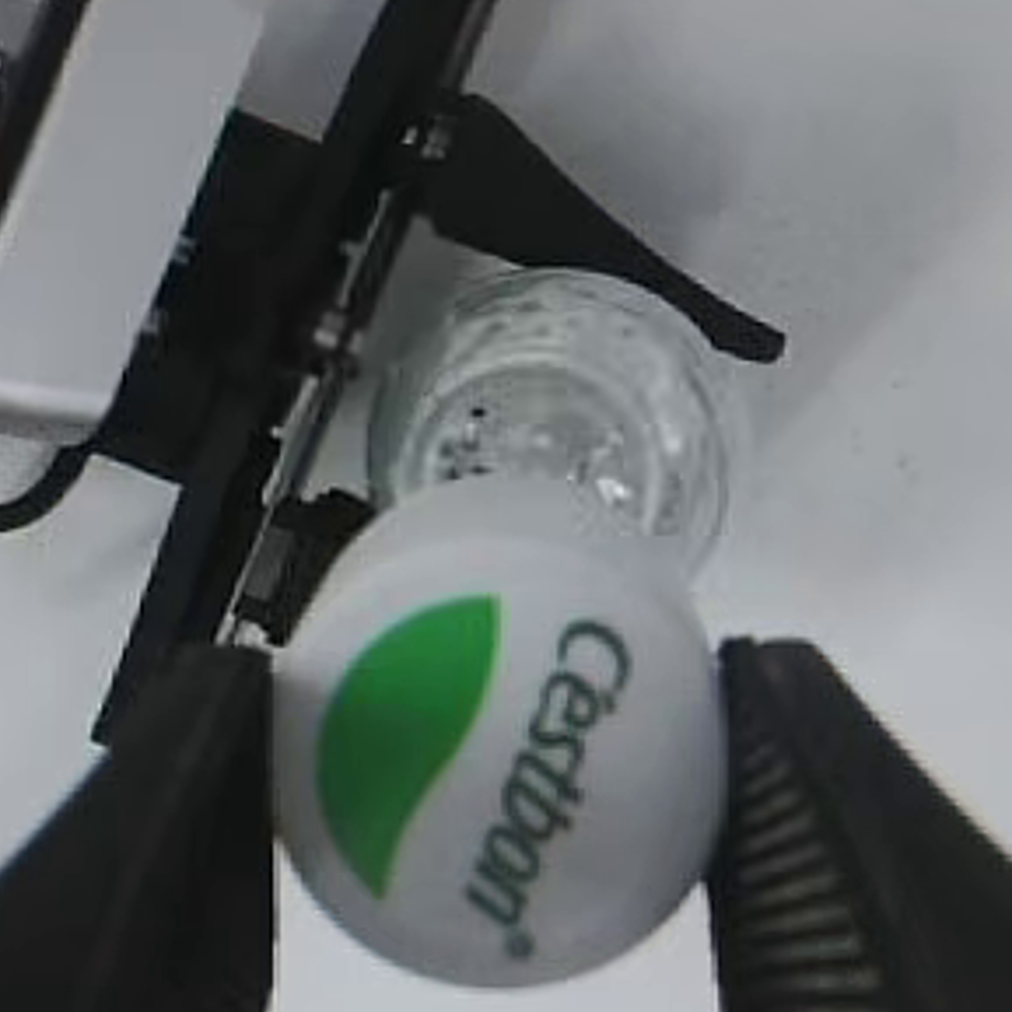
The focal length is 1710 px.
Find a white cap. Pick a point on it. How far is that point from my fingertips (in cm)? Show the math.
Where the fingertips would meet: pixel (502, 776), depth ≈ 12.1 cm
White cap: pixel (498, 775), depth ≈ 10.9 cm
Ahead = object depth − fingertip depth = 10.9 − 12.1 = -1.2 cm
Right of the fingertips ≈ 0.0 cm
Down from the fingertips ≈ -0.3 cm
Straight-line distance = √(ahead² + right² + down²) = √((-1.2)² + 0.0² + (-0.3)²) = 1.2 cm
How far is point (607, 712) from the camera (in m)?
0.109
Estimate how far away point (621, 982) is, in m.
0.367
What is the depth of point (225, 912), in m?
0.102
